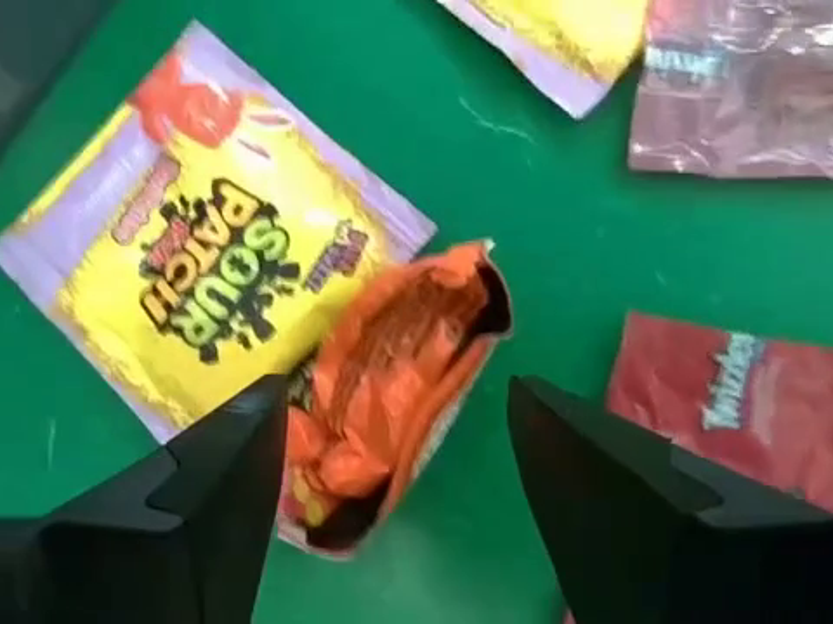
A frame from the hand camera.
Which side of the yellow Sour Patch packet at 196,276, right or left from the camera's view, is nearer to the orange candy wrapper for a hand to reach in?
A. left B. right
B.
Scanning sideways across the image, starting from which edge, left or right, would the yellow Sour Patch packet at 196,276 turn up later?
A. left B. right
B.
